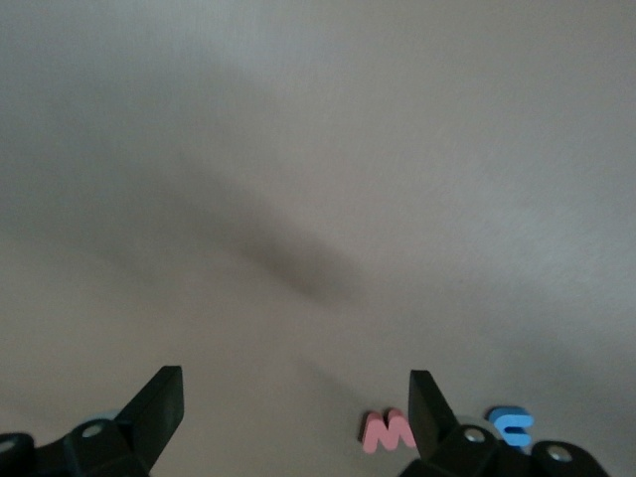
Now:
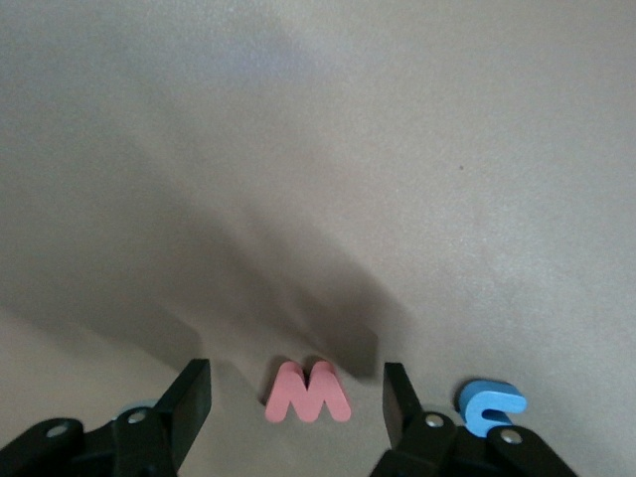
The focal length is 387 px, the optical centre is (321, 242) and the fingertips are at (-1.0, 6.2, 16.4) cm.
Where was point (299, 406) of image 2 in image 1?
[384, 441]
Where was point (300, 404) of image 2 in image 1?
[385, 439]
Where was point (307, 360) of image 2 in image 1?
[384, 410]
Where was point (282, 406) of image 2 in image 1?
[373, 442]
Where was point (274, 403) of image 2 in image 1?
[368, 440]
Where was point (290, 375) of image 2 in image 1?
[376, 421]
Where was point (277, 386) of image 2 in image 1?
[369, 428]
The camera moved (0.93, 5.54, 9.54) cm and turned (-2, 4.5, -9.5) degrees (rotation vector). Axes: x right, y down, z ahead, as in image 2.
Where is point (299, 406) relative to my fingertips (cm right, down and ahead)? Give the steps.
Match in image 1: (384, 441)
Lens distortion: small
Corrected for the turn = (384, 441) rotated by (2, -4.5, 9.5) degrees = (321, 428)
Shift in x = 321 − 299 = 22 px
Pixels from centre = 321 − 321 = 0 px
Depth = (focal length × move right − pixels from centre × move ahead) ÷ shift = (387 × 0.93 − 0 × 9.54) ÷ 22 = (359.91 − 0) ÷ 22 = 359.91 ÷ 22 = 16.4 cm
Right of the camera = (x − centre x) × depth ÷ focal length = (299 − 321) × 16.4 ÷ 387 = -0.9 cm
Down from the camera = (y − centre y) × depth ÷ focal length = (406 − 242) × 16.4 ÷ 387 = 6.9 cm
Offset = (right, down, depth) − fingertips = (-0.9, 6.9, 16.4) − (-1.0, 6.2, 16.4) = (0.1, 0.7, 0.0) cm
Would closing now pinch that exact spot? yes
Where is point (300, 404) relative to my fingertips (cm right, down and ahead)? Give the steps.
Match in image 1: (385, 439)
Lens distortion: small
Corrected for the turn = (385, 439) rotated by (2, -4.5, 9.5) degrees = (322, 426)
Shift in x = 322 − 300 = 22 px
Pixels from centre = 322 − 321 = 1 px
Depth = (focal length × move right − pixels from centre × move ahead) ÷ shift = (387 × 0.93 − 1 × 9.54) ÷ 22 = (359.91 − 9.54) ÷ 22 = 350.37 ÷ 22 = 15.9 cm
Right of the camera = (x − centre x) × depth ÷ focal length = (300 − 321) × 15.9 ÷ 387 = -0.9 cm
Down from the camera = (y − centre y) × depth ÷ focal length = (404 − 242) × 15.9 ÷ 387 = 6.7 cm
Offset = (right, down, depth) − fingertips = (-0.9, 6.7, 15.9) − (-1.0, 6.2, 16.4) = (0.1, 0.5, -0.5) cm
Would closing now pinch that exact spot? yes
